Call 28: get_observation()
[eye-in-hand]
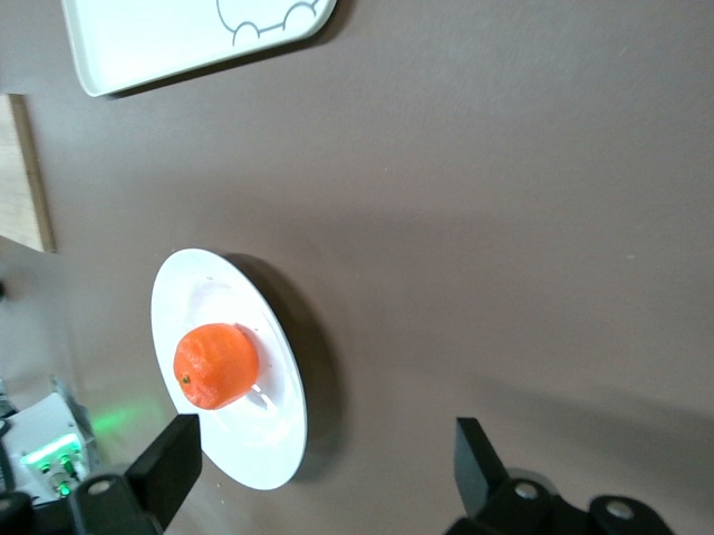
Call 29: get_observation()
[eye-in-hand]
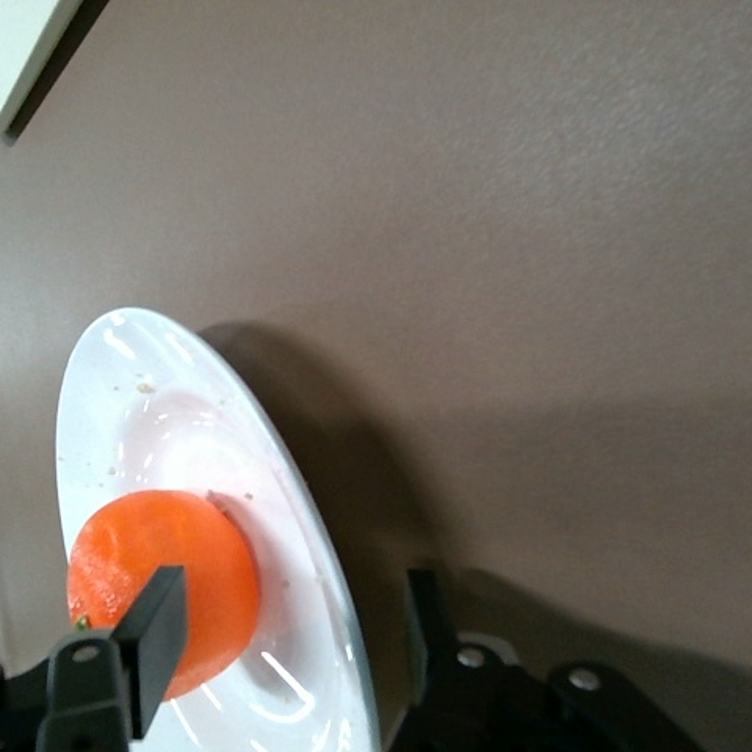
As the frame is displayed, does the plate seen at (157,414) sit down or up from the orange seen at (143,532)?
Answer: Up
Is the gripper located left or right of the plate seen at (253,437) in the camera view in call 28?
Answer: Right
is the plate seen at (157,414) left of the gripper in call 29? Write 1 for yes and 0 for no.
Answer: 1
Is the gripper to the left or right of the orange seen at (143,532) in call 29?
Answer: Right
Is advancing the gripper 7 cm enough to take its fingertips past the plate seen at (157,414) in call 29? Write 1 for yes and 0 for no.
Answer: 0
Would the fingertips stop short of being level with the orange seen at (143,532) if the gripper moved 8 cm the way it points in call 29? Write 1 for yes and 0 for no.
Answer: 0
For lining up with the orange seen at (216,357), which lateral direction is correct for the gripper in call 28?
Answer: Left
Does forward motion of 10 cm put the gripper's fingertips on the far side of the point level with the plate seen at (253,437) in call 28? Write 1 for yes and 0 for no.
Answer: 0
